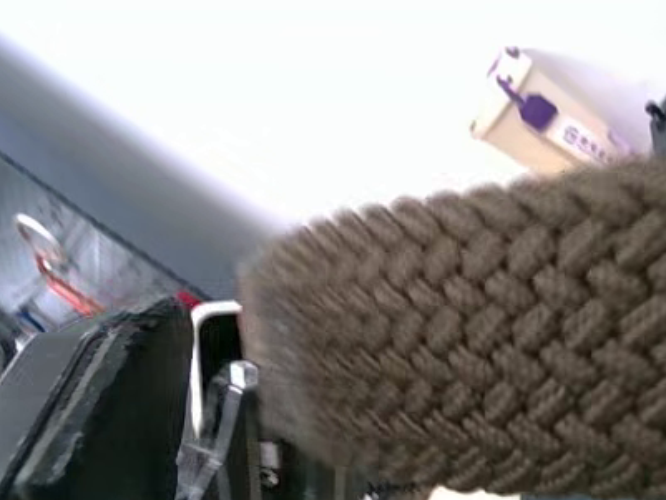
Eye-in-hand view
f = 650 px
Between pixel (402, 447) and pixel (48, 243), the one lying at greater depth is pixel (48, 243).
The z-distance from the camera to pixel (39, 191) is 1.002 m.
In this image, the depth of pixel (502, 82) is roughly 0.635 m.
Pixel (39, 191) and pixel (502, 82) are 0.707 m apart.
